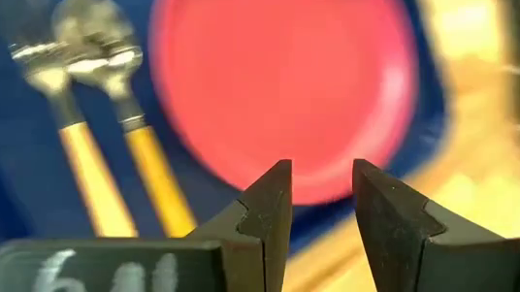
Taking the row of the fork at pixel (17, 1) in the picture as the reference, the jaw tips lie below it.
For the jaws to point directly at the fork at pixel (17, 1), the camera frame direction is up.
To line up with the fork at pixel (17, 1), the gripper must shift left.
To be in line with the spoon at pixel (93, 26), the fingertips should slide 0.154 m left.
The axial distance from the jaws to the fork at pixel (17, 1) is 0.116 m.
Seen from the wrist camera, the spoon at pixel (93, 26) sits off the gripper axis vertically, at 0.043 m up.
